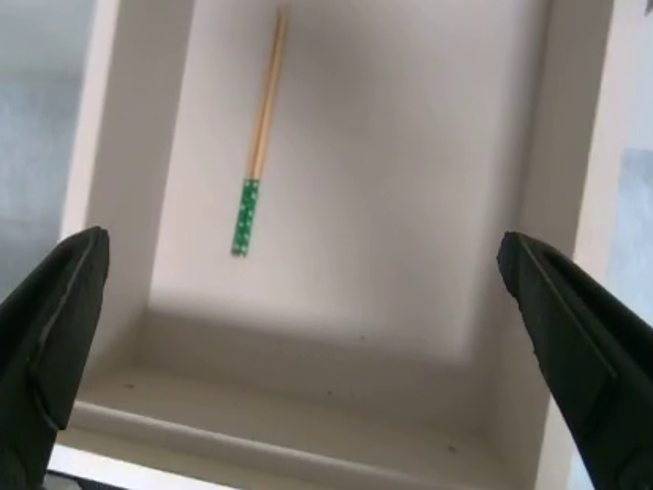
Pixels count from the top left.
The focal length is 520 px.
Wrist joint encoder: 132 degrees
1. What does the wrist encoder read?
132 degrees
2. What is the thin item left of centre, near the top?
Chopsticks
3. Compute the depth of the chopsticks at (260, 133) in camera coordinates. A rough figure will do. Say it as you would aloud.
Nineteen inches
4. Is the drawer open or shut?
Open
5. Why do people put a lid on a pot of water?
A lid traps heat so the water boils faster.
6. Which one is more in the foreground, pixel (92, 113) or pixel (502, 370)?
Pixel (92, 113)
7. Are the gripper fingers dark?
Yes
